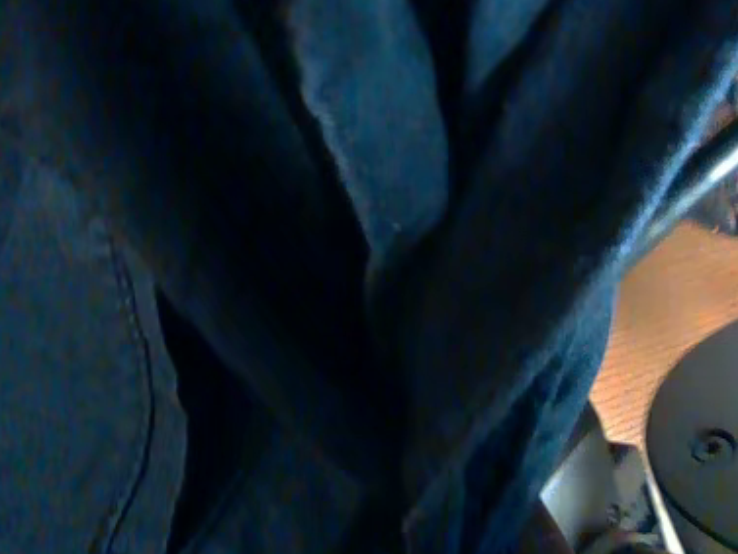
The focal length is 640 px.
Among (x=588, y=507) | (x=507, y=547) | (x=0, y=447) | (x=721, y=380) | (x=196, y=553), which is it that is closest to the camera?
(x=507, y=547)

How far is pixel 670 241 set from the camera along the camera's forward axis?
0.378 metres

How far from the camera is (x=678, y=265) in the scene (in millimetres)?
382

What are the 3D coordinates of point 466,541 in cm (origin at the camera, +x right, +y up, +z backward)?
(1.1, -3.0, -7.2)

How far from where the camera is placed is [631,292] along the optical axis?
1.168ft

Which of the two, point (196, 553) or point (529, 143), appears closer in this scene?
point (529, 143)

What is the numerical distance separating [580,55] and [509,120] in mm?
11

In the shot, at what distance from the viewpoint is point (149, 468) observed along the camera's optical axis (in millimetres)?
208

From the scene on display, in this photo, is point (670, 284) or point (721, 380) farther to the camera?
point (670, 284)

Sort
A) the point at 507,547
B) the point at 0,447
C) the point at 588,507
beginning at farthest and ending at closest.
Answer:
the point at 0,447
the point at 588,507
the point at 507,547

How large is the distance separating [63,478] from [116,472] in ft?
0.045

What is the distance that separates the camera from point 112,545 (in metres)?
0.203

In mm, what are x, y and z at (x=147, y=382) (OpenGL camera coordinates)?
(-67, -33, -208)

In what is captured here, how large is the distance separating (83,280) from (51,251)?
12mm

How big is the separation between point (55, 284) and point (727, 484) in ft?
0.611

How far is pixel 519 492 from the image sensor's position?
0.073 metres

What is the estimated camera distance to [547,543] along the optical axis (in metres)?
0.063

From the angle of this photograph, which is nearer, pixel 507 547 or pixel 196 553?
pixel 507 547

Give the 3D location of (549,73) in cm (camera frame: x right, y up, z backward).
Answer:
(2.0, 2.3, -6.9)

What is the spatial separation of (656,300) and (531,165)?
337 mm

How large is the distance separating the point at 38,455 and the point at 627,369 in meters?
0.288

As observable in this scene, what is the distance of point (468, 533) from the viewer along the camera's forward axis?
0.238 feet

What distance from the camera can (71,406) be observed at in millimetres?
200
